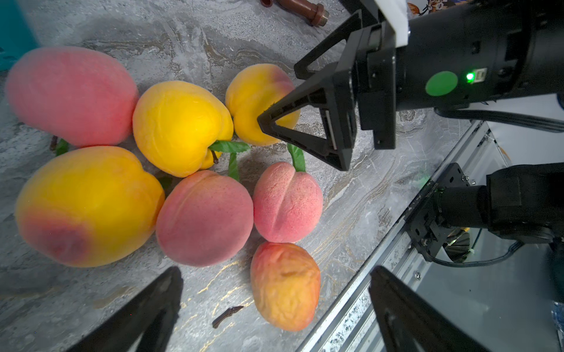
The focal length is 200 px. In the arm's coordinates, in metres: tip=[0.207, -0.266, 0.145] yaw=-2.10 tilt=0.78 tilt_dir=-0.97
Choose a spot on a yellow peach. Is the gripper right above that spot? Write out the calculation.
Yellow peach: at (89, 203)
Where the gripper would land: (230, 242)
Offset right in the image ~ -0.100 m
Offset up in the image ~ 0.035 m
Image right, in the arm's axes = (cos(yaw), sin(yaw)) = (cos(-2.10), sin(-2.10)) = (-0.505, -0.863)
Image up, in the arm's axes = (-sin(yaw), cos(yaw)) = (0.863, -0.505)
Move = offset right * image right + offset up * image up = -0.100 * (-0.505, -0.863) + 0.035 * (0.863, -0.505) = (0.081, 0.069) m
Goal = tip + move = (0.207, -0.266) + (0.081, 0.069) = (0.288, -0.197) m
Distance to move = sqrt(0.081**2 + 0.069**2) = 0.106 m
Lined up (within 0.02 m)? 0.106 >= 0.02, so no
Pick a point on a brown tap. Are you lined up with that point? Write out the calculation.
Brown tap: at (314, 12)
Where the gripper would land: (230, 242)
Offset right in the image ~ 0.106 m
Offset up in the image ~ 0.303 m
Image right, in the arm's axes = (cos(yaw), sin(yaw)) = (cos(-2.10), sin(-2.10)) = (-0.505, -0.863)
Image up, in the arm's axes = (-sin(yaw), cos(yaw)) = (0.863, -0.505)
Move = offset right * image right + offset up * image up = 0.106 * (-0.505, -0.863) + 0.303 * (0.863, -0.505) = (0.208, -0.244) m
Goal = tip + move = (0.207, -0.266) + (0.208, -0.244) = (0.415, -0.510) m
Distance to move = sqrt(0.208**2 + (-0.244)**2) = 0.321 m
Lined up (within 0.02 m)? 0.321 >= 0.02, so no
